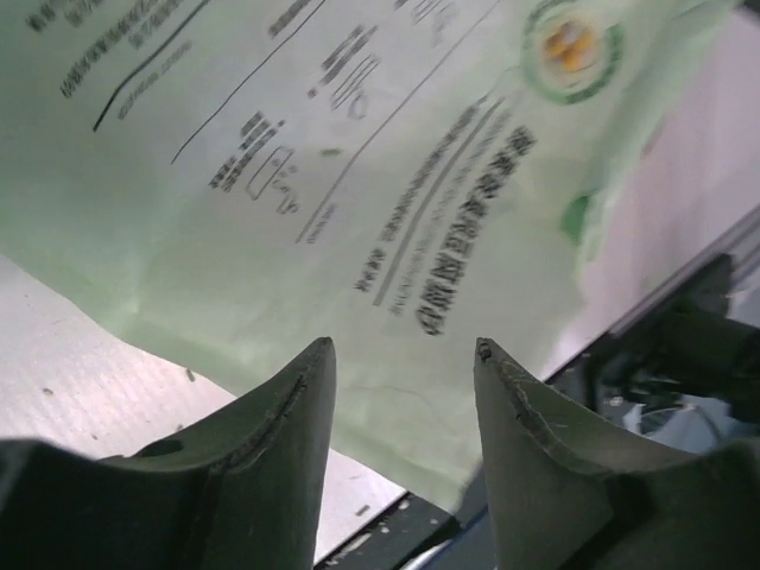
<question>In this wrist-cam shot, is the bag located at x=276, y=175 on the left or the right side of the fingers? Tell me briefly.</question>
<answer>Confirmed: left.</answer>
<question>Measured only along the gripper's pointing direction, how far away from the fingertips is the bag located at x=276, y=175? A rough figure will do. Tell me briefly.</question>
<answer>0.08 meters from the fingertips.</answer>
